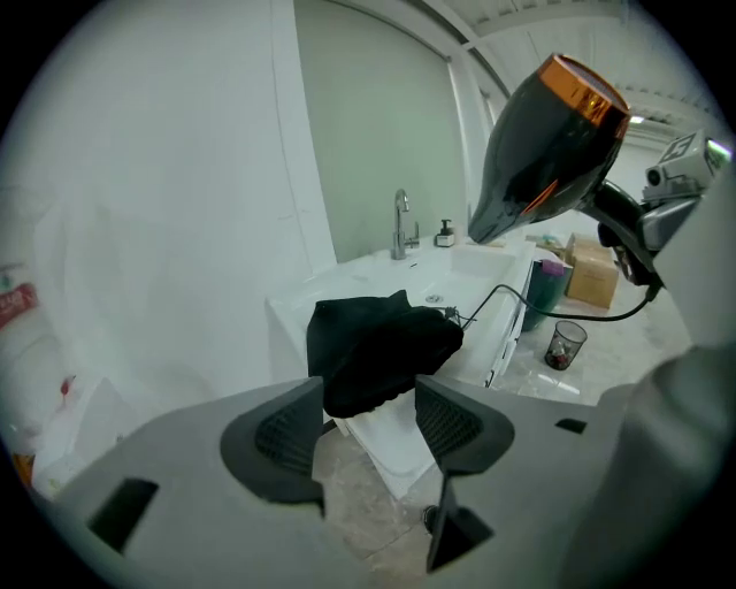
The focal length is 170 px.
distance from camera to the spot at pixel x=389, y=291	587 mm
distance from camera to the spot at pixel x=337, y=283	544 mm
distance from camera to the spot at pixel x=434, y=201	1028 mm
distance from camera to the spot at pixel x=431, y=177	970 mm
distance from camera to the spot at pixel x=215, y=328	397 mm
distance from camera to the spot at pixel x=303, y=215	475 mm
